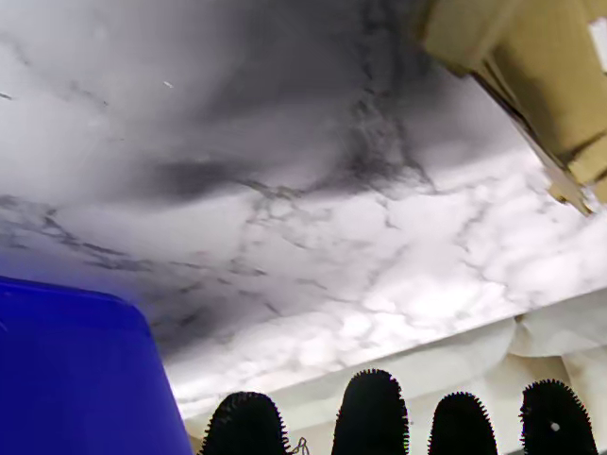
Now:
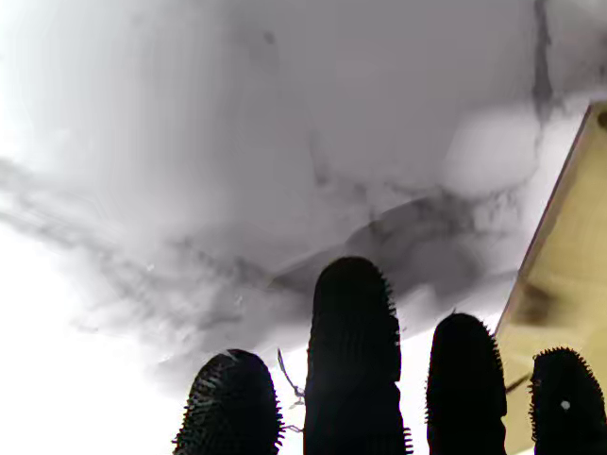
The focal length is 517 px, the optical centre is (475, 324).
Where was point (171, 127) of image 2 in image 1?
out of view
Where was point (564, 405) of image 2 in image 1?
moved
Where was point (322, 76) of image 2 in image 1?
out of view
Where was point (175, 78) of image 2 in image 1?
out of view
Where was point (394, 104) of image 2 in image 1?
out of view
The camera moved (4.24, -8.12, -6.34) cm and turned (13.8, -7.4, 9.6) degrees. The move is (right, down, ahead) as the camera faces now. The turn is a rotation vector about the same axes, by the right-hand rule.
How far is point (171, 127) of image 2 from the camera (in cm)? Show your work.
In image 1: out of view, so can't triangulate
Estimated depth ≈ 8.2 cm
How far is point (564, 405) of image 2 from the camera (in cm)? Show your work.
In image 1: it moved, so can't triangulate
Estimated depth ≈ 13.1 cm
